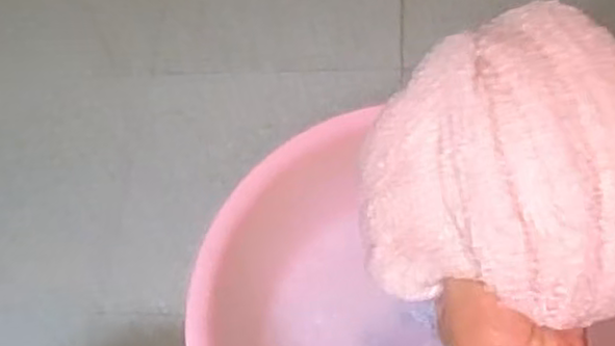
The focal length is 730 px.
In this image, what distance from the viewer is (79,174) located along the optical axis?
2.601 feet

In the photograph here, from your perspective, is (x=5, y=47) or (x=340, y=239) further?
(x=5, y=47)

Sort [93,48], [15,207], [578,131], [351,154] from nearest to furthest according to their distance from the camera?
1. [578,131]
2. [351,154]
3. [15,207]
4. [93,48]

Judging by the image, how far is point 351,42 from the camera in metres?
0.859

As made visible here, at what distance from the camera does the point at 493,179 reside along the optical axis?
1.073ft

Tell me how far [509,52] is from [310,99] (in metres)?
0.486

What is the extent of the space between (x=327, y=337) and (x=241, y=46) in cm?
38.3

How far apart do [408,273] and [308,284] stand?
0.992ft

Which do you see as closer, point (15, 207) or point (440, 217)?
point (440, 217)

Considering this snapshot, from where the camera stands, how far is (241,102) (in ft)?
2.741

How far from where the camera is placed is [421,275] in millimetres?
386

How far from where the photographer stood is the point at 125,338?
704 millimetres

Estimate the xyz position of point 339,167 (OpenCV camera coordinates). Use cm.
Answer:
(3.0, -0.5, 66.8)

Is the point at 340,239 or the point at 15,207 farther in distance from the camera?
the point at 15,207

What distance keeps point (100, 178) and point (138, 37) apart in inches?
7.76

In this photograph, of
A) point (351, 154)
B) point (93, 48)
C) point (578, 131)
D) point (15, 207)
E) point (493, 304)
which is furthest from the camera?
point (93, 48)

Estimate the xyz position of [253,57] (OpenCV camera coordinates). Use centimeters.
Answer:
(-6.4, -13.8, 86.8)

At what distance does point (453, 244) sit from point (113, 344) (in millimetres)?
447

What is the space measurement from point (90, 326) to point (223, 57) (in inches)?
13.55

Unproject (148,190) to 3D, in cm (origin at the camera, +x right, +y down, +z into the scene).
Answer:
(-16.8, 1.8, 78.0)

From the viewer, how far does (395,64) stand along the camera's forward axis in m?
0.838

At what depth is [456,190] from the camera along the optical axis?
34.1cm

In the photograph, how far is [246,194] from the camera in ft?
2.123
